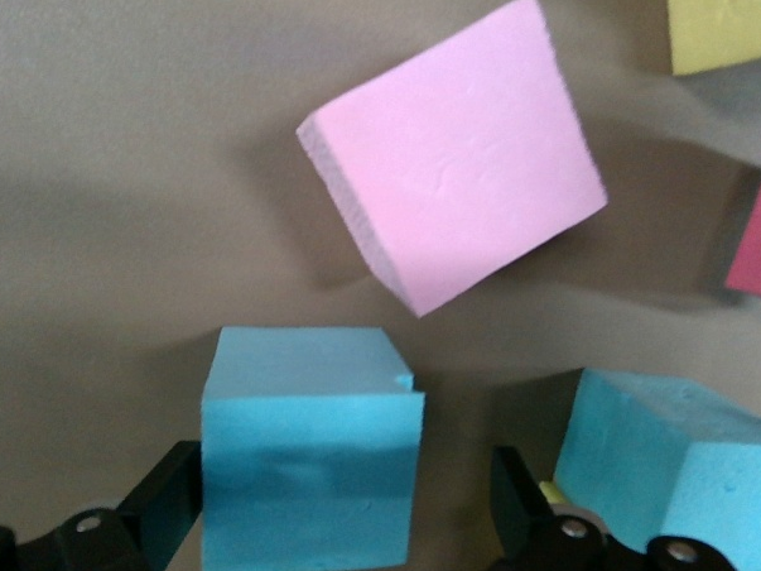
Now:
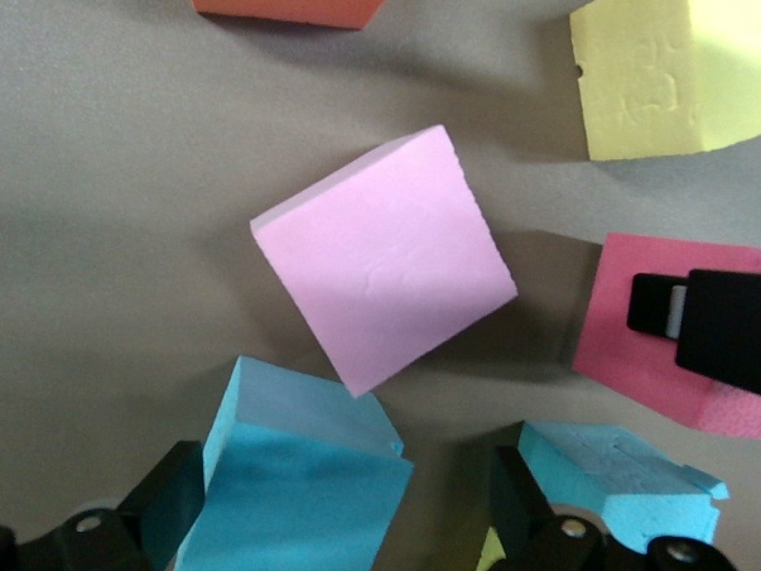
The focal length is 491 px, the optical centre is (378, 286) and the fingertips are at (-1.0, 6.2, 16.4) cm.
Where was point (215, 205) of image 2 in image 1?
[257, 111]
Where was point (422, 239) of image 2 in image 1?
[503, 131]
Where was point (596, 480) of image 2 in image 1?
[673, 427]
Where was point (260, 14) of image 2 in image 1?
out of view
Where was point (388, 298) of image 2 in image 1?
[461, 200]
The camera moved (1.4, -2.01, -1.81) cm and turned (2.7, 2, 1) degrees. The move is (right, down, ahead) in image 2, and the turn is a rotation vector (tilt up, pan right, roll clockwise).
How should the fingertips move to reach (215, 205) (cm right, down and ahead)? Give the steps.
Same point in image 1: (257, 111)
Lens distortion: small
Without the rotation = (257, 111) rotated by (-2.7, -2, -1) degrees = (238, 137)
Disparity in y = 137 - 205 = -68 px
Pixels from centre = 137 - 286 = -149 px
Depth = (focal length * move down - pixels from centre * move ahead) / disparity = (491 * (-2.01) - (-149) * (-1.81)) / (-68) = (-986.91 - 269.69) / (-68) = -1256.6 / (-68) = 18.5 cm
Right of the camera = (x - centre x) * depth / focal length = (215 - 378) * 18.5 / 491 = -6.1 cm
Down from the camera = (y - centre y) * depth / focal length = (205 - 286) * 18.5 / 491 = -3.1 cm
Offset = (right, down, depth) - fingertips = (-6.1, -3.1, 18.5) - (-1.0, 6.2, 16.4) = (-5.1, -9.3, 2.1) cm
Between the fingers? no
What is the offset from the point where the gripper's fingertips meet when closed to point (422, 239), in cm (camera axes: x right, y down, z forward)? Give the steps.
Same point in image 1: (503, 131)
Lens distortion: small
Without the rotation = (503, 131) rotated by (-2.7, -2, -1) degrees = (481, 155)
Disparity in y = 155 - 239 = -84 px
Pixels from centre = 155 - 286 = -131 px
Depth = (focal length * move down - pixels from centre * move ahead) / disparity = (491 * (-2.01) - (-131) * (-1.81)) / (-84) = (-986.91 - 237.11) / (-84) = -1224.02 / (-84) = 14.6 cm
Right of the camera = (x - centre x) * depth / focal length = (422 - 378) * 14.6 / 491 = 1.3 cm
Down from the camera = (y - centre y) * depth / focal length = (239 - 286) * 14.6 / 491 = -1.4 cm
Offset = (right, down, depth) - fingertips = (1.3, -1.4, 14.6) - (-1.0, 6.2, 16.4) = (2.3, -7.6, -1.8) cm
Between the fingers? no
